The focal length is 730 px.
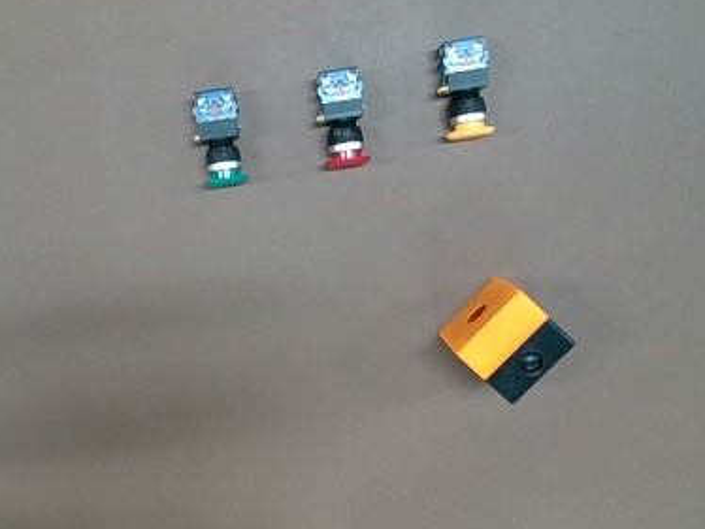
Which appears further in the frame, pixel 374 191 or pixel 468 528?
pixel 468 528

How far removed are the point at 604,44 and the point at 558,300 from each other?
0.218 m

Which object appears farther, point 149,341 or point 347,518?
point 347,518

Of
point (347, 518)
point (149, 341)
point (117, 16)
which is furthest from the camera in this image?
point (347, 518)

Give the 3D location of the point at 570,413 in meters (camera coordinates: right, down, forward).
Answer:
(0.198, 0.138, 0.691)

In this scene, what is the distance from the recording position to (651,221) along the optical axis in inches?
26.41

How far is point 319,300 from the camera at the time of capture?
65.4 cm

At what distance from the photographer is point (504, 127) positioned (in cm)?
64.8

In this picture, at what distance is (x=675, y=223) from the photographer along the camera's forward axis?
26.50 inches

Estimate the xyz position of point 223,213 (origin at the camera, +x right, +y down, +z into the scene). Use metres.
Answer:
(-0.114, -0.044, 0.636)

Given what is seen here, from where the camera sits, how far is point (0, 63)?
59.9cm

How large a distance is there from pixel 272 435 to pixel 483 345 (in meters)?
0.215

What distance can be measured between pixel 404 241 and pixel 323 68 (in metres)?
0.163

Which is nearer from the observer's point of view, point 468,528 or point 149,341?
point 149,341

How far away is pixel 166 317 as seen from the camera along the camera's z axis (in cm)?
64.4

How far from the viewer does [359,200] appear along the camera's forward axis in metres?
0.645

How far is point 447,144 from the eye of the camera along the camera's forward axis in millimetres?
645

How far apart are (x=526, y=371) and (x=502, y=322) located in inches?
1.78

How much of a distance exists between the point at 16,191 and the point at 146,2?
19.7cm

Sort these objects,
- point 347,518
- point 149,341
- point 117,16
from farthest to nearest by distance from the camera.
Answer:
point 347,518
point 149,341
point 117,16

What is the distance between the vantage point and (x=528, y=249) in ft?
2.181

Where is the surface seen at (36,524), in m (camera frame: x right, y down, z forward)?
(-0.305, 0.252, 0.660)

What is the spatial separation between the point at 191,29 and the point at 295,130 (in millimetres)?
121
